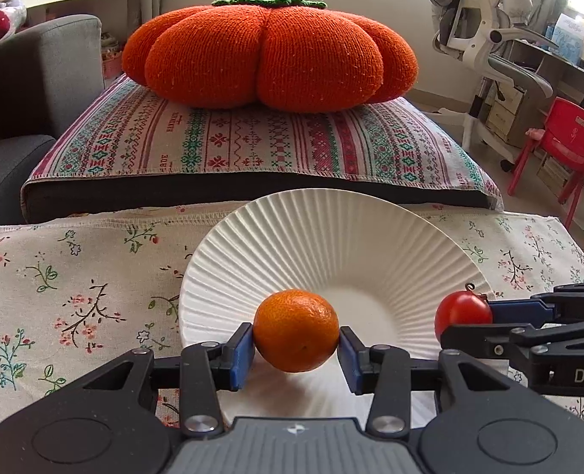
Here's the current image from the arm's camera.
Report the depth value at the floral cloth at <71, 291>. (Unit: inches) 7.7 inches
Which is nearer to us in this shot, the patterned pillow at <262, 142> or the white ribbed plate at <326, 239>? The white ribbed plate
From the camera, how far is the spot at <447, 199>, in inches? 13.1 inches
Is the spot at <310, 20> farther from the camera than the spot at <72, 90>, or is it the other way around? The spot at <72, 90>
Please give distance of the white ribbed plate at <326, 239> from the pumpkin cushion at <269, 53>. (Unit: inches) 6.7 inches
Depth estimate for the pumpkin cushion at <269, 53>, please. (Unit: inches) 9.6 inches
